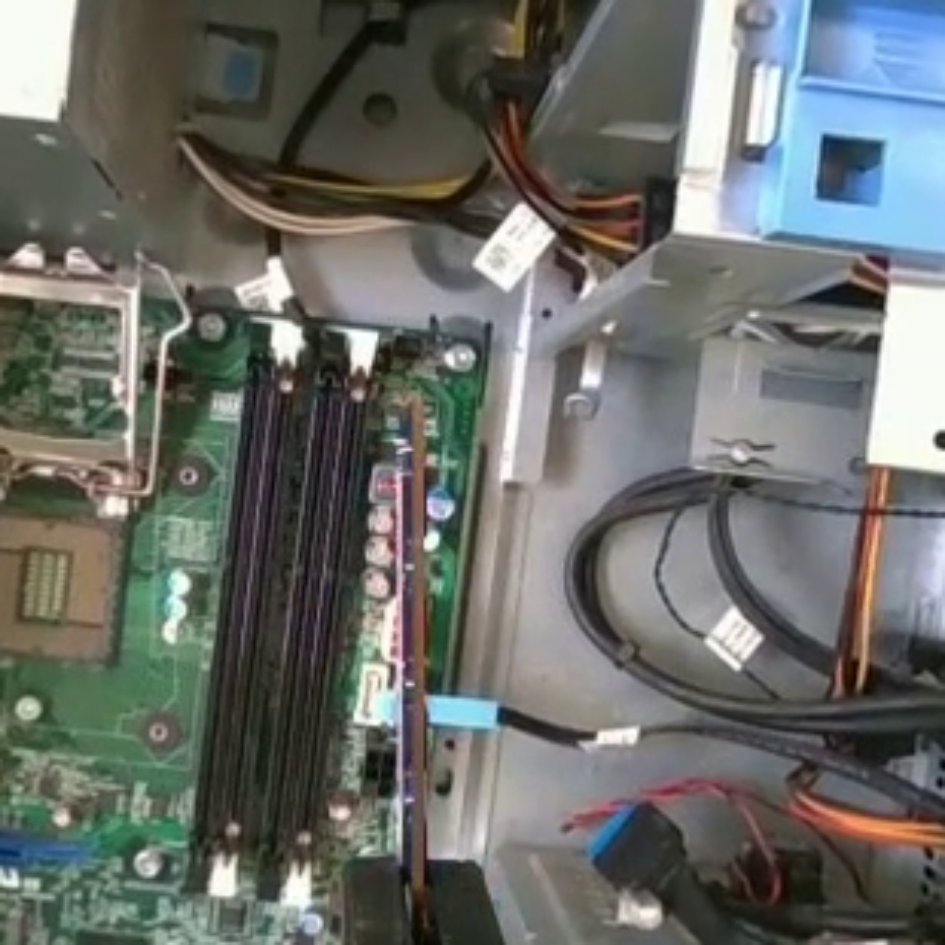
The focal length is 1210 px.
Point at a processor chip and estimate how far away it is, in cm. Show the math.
Position in the image: (47, 574)
Edges: (42, 658), (56, 518)
Size in the image = √((56 - 42)² + (658 - 518)²) = 141 px
Real size ≈ 4.0 cm
Distance = focal length × real size / size in the image = 1210 × 4.0 / 141 = 34.3 cm
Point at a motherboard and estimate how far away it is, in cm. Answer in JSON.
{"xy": [13, 678], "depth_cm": 35.0}
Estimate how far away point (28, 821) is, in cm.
35.2
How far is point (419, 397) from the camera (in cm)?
34.5
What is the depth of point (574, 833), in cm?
36.3
